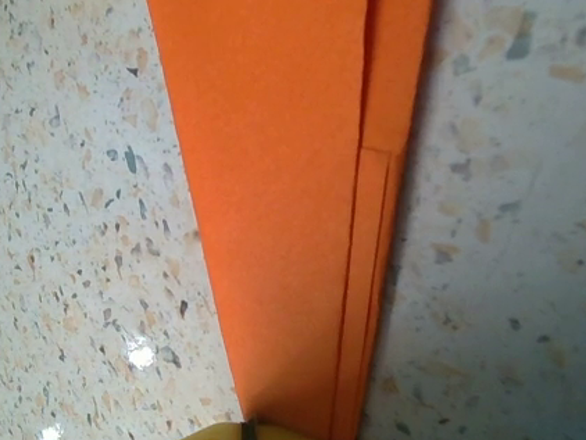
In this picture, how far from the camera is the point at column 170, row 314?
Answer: 0.102 metres
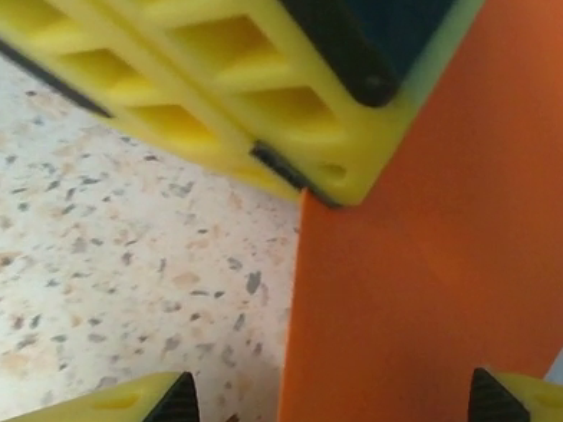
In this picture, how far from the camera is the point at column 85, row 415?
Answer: 0.076 metres
